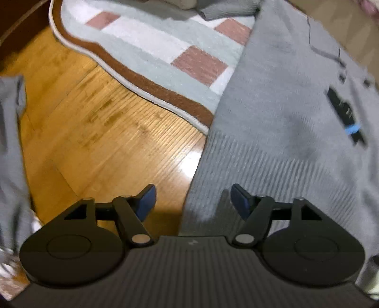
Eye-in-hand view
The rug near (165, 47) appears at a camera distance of 217 mm.
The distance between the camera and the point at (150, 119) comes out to 190 mm.
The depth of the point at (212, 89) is 206 mm.
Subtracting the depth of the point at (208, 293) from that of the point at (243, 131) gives 153 mm.
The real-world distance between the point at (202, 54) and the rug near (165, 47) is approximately 52 mm.
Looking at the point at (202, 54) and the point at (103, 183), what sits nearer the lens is the point at (103, 183).
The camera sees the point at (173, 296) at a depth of 34 mm.
